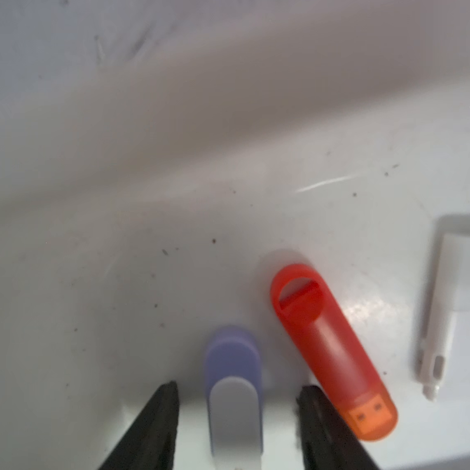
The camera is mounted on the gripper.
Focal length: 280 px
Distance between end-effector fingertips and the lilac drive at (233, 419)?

15 mm

